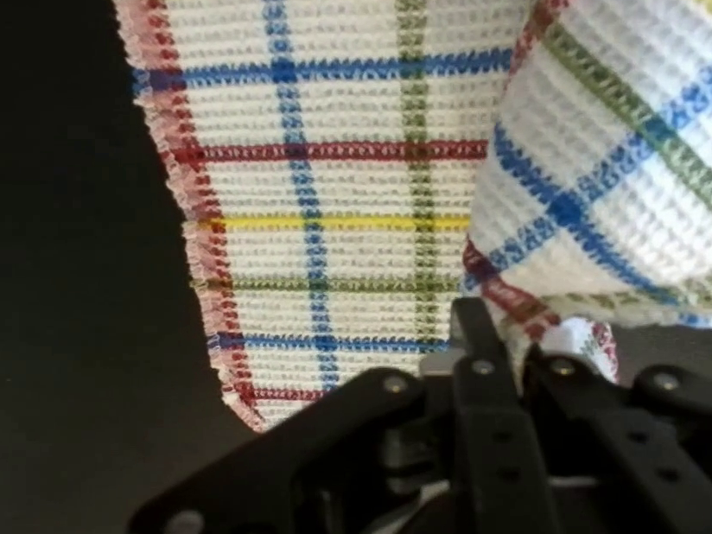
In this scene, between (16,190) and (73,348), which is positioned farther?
(73,348)

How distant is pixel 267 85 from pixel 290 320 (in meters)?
0.097

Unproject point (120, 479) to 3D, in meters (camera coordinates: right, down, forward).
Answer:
(-0.127, 0.114, 0.342)

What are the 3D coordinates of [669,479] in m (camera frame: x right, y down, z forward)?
(0.043, 0.029, 0.086)

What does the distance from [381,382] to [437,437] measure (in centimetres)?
1.6

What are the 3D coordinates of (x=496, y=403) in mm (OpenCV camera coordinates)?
(25, 25, 112)

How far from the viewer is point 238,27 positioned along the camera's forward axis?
0.209 m

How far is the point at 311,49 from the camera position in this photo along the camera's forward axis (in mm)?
208

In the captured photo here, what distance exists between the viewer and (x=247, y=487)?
93mm

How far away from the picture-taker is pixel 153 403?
1.014 feet

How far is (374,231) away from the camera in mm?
238

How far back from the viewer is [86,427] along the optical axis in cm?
32.5

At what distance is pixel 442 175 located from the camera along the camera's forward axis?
0.730 feet

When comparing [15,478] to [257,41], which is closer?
[257,41]

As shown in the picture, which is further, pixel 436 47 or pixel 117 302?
pixel 117 302

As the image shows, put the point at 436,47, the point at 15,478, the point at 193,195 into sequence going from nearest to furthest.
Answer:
1. the point at 436,47
2. the point at 193,195
3. the point at 15,478

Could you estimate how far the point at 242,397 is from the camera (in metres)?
0.289

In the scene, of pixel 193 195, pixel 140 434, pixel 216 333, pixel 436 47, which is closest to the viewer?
pixel 436 47

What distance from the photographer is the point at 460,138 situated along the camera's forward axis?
0.705 ft

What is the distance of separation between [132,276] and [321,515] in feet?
0.647

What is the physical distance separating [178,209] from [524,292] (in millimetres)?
146

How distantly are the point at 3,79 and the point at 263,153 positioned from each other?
10.0 cm

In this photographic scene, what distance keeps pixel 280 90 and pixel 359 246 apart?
0.064 m
